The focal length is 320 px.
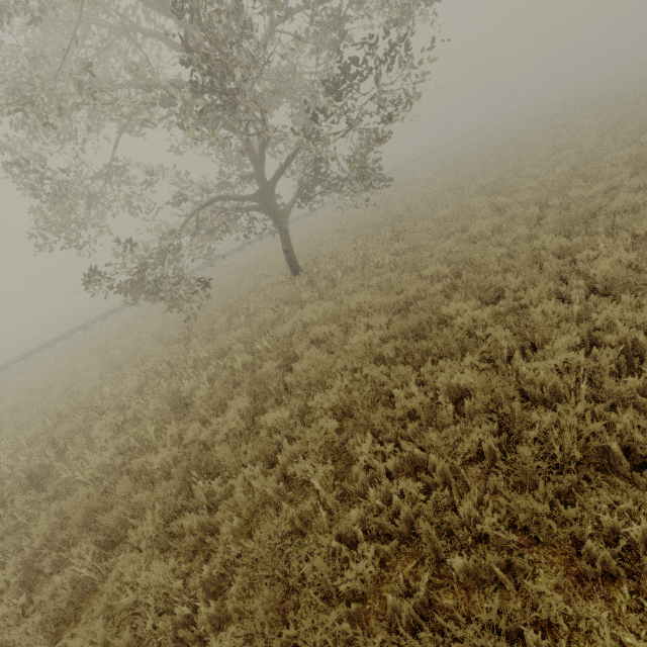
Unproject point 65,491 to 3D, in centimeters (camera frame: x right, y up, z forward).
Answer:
(-507, -330, 635)

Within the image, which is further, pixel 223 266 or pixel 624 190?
pixel 223 266

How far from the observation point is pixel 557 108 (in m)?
30.6

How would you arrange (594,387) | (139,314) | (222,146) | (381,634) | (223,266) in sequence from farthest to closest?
(223,266) > (139,314) > (222,146) > (594,387) > (381,634)

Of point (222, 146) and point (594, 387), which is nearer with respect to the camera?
point (594, 387)

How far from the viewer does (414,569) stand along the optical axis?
311 cm

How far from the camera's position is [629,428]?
122 inches

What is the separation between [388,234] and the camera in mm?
13547

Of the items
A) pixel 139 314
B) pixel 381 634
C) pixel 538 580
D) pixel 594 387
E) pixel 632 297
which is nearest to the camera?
pixel 381 634

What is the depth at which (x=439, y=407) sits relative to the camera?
462 centimetres

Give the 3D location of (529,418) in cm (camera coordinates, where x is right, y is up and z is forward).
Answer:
(236, -108, 371)

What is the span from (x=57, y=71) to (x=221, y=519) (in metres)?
9.47

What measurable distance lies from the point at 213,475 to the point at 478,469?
3.95 m

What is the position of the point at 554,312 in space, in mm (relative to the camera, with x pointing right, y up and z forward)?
(3749, 172, 5250)

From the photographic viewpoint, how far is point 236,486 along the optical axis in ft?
14.8

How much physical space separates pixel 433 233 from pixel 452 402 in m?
8.33

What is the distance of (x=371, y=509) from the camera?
3.64 metres

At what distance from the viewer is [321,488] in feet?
13.0

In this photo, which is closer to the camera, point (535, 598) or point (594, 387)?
point (535, 598)

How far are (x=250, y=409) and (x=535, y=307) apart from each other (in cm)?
555

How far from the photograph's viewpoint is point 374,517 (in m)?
3.67

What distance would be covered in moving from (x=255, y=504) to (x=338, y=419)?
5.82ft

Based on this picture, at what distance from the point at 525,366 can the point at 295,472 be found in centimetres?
349
